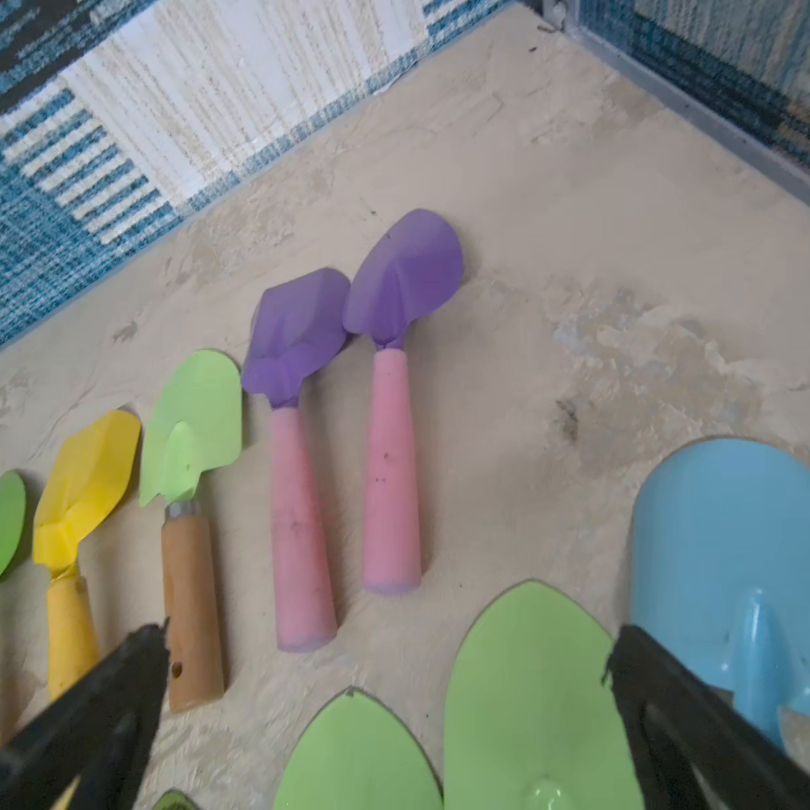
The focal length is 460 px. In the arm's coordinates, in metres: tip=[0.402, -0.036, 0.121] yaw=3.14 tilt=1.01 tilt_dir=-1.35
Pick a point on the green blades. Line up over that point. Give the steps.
Green blades: at (528, 686)
Spot straight below the gripper: (480, 667)
Offset right in the picture: about 0.018 m
Offset up in the picture: about -0.006 m
Picture right, in the arm's axes = (cos(yaw), sin(yaw)) = (cos(3.14), sin(3.14)) = (-1.000, 0.002)
Picture up, in the arm's axes = (-sin(yaw), cos(yaw)) = (-0.002, -1.000)
Move = offset right * picture right + offset up * picture up = 0.018 * (-1.000, 0.002) + (-0.006) * (-0.002, -1.000) = (-0.018, 0.006) m
Goal = tip + move = (0.402, -0.036) + (-0.018, 0.006) = (0.384, -0.030) m
Distance to move = sqrt((-0.018)^2 + 0.006^2) = 0.019 m
Lined up to begin with (within 0.02 m)? 0.019 < 0.02, so yes
